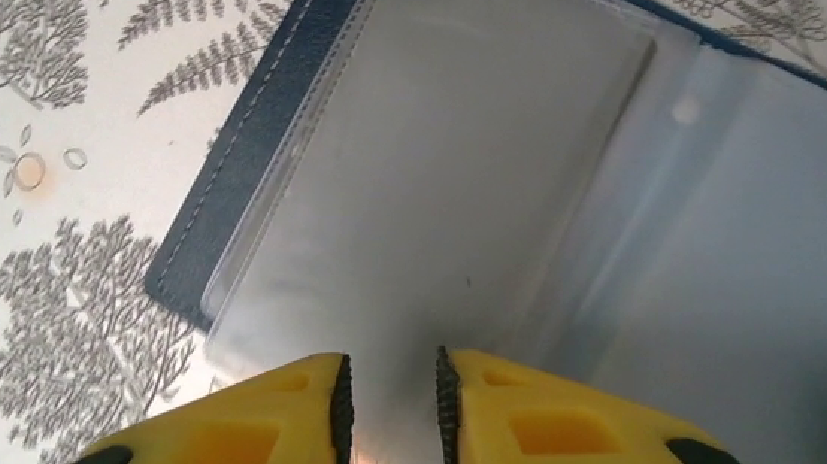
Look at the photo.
The along-axis distance from the fingertips to the card holder at (264, 142) works out to 1.9 inches.
The lateral offset of the card holder at (264, 142) from the gripper fingertips is 1.1 inches left.
